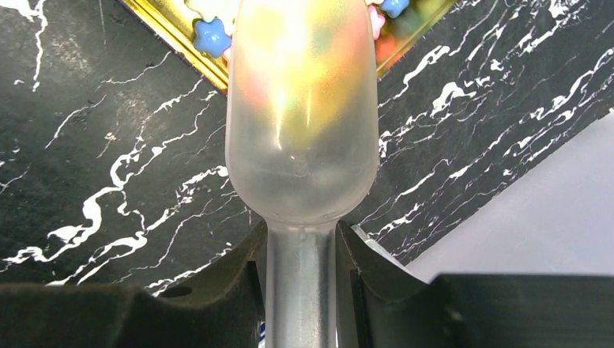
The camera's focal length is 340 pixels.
- pixel (137, 198) depth (cm): 27
- pixel (406, 17) depth (cm): 26
- pixel (45, 217) depth (cm): 25
- pixel (132, 148) depth (cm): 25
- pixel (173, 126) depth (cm): 25
- pixel (31, 177) depth (cm): 23
- measured depth of pixel (412, 158) (cm): 38
- estimated 3D distance, pixel (31, 177) to pixel (406, 17) (cm): 29
